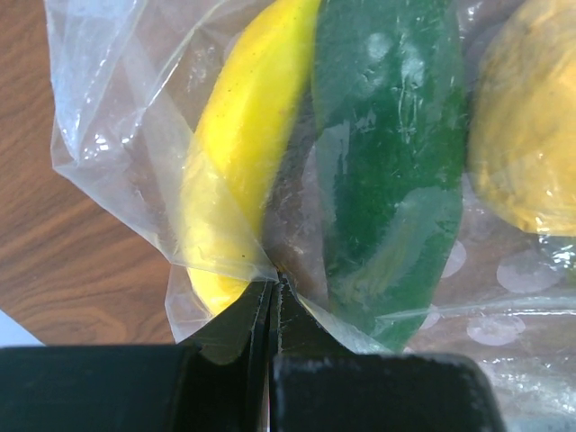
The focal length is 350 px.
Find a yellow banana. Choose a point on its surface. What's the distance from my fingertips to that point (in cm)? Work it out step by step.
Where the fingertips would meet: pixel (274, 277), depth ~ 14.8 cm
Yellow banana: pixel (248, 116), depth ~ 10.9 cm
Forward = object depth - fingertip depth = 10.9 - 14.8 = -3.9 cm
Right of the fingertips ~ -0.6 cm
Down from the fingertips ~ -5.6 cm
Total distance = sqrt(forward**2 + right**2 + down**2) = sqrt((-3.9)**2 + (-0.6)**2 + (-5.6)**2) = 6.9 cm
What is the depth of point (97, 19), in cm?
12.8
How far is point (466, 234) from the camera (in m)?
0.139
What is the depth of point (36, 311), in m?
0.255
